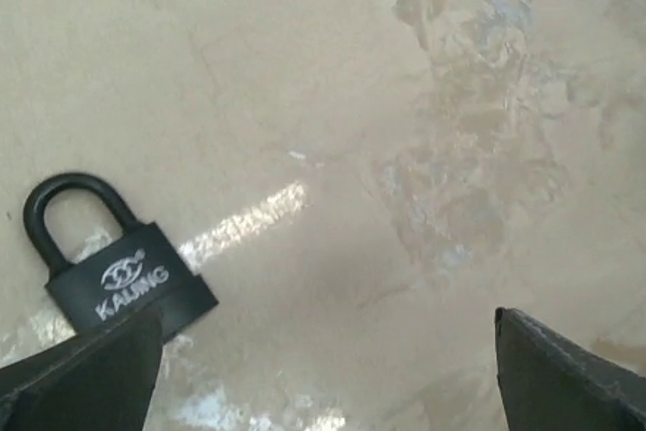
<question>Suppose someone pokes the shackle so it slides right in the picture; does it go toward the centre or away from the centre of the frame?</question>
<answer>toward the centre</answer>
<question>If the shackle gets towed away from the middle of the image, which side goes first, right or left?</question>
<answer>left</answer>
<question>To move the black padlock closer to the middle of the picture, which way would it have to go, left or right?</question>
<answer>right</answer>
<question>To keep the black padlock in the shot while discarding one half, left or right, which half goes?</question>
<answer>right</answer>
